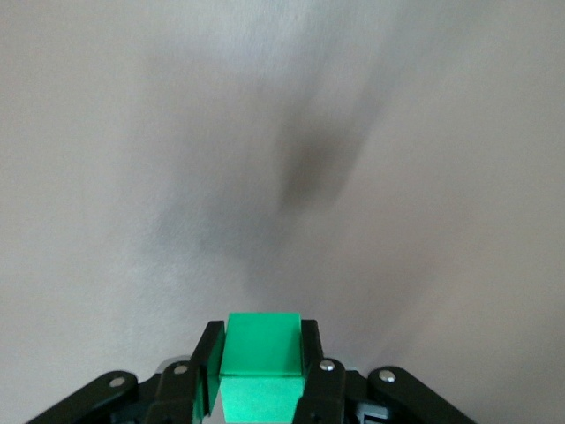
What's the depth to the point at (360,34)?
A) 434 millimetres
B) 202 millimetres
B
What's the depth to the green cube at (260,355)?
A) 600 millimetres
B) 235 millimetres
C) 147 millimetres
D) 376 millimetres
C
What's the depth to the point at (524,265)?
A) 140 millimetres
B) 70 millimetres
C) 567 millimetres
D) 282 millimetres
D
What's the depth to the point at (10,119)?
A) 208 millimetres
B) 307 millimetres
A
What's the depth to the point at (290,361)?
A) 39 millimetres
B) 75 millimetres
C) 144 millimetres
C
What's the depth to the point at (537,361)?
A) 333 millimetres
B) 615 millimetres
A
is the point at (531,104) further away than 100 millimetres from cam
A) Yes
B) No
A
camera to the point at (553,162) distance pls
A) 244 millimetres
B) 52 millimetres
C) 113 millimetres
A
